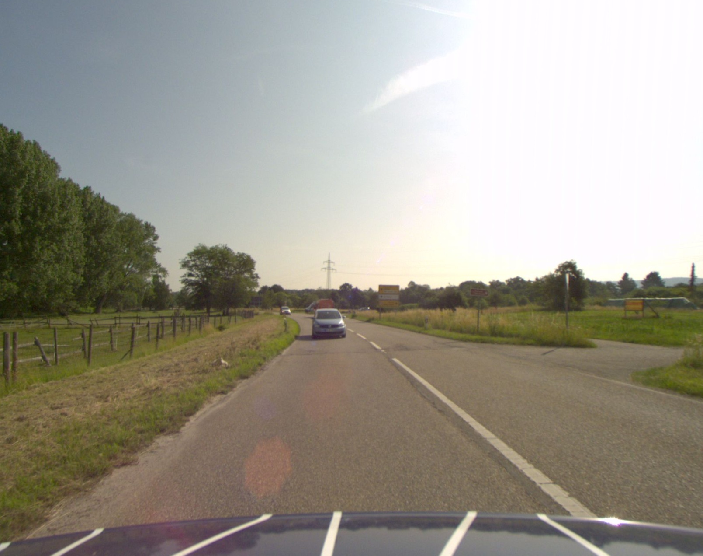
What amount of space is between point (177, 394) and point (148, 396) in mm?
517

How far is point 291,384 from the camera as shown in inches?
351

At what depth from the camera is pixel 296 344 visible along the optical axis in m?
18.4

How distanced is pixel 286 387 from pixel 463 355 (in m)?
6.48

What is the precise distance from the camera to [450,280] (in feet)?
185

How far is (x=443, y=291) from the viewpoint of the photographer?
55.7 meters

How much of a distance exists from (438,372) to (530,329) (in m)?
8.39

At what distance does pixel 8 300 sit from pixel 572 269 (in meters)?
91.7

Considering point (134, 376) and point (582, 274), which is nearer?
point (134, 376)

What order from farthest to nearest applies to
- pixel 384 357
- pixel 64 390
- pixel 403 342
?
pixel 403 342, pixel 384 357, pixel 64 390

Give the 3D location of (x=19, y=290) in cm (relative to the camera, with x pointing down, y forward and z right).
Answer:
(202, 5952, -5086)

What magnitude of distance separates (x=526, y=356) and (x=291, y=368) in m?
7.17

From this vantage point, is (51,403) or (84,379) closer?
(51,403)

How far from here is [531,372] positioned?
9.37 metres

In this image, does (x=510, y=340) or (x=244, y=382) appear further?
(x=510, y=340)

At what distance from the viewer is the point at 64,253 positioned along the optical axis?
69.0 meters

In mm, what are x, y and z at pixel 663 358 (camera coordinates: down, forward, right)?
(2275, 11269, 8730)

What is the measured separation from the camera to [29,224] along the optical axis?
203 feet

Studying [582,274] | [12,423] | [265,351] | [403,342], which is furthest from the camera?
[582,274]

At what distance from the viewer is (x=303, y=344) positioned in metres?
18.4

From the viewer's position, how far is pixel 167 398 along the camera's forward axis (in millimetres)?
7079

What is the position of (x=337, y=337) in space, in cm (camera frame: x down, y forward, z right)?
(311, 2037, -71)

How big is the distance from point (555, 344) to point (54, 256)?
84486 mm
